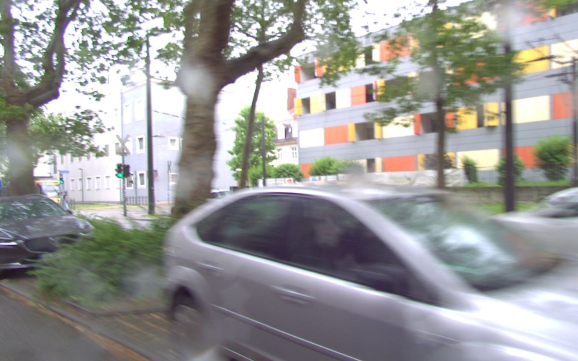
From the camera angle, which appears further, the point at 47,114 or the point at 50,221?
the point at 47,114

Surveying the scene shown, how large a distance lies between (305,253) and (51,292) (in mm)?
6934

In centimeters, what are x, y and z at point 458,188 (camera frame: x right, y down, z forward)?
(902, 44, 2231)

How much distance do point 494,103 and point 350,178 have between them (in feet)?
57.7

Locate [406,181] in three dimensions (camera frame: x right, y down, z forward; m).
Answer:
(8.32, 0.07, 30.09)

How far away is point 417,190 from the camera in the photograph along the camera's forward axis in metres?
24.1

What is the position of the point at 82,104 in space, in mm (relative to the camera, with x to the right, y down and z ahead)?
(-8773, -3164, 19589)

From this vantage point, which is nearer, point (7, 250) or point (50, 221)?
point (7, 250)

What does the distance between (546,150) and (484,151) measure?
18.5ft

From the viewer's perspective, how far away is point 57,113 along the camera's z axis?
615 inches

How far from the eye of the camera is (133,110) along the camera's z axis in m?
50.9

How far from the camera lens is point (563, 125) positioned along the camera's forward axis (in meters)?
22.9

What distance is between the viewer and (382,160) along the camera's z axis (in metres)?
31.6

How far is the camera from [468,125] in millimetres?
12842

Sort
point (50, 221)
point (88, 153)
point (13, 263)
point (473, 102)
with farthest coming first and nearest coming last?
point (88, 153)
point (473, 102)
point (50, 221)
point (13, 263)

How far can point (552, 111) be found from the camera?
23.3 meters

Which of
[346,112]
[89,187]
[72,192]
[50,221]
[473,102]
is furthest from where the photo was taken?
[72,192]

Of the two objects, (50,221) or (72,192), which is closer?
(50,221)

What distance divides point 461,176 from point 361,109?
9509 millimetres

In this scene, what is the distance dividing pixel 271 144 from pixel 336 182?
30.4 ft

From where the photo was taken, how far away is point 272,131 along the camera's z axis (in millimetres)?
39978

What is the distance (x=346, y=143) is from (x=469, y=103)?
23.0 metres

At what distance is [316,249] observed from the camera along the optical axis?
9.51 ft
